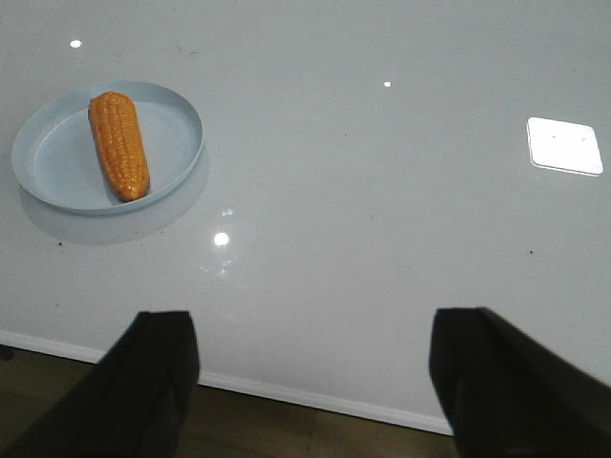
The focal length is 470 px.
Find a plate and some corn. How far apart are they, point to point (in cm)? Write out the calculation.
Plate: at (55, 164), depth ≈ 48.4 cm
Corn: at (113, 118), depth ≈ 46.9 cm
Offset in the image plane ≈ 7.8 cm
Depth offset = 48.4 - 46.9 = 1.5 cm
Distance = √(offset in the image plane² + depth offset²) = √(7.8² + 1.5²) = 7.9 cm
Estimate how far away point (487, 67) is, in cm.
61.8
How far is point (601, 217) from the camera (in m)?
0.475
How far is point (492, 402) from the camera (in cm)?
8.1
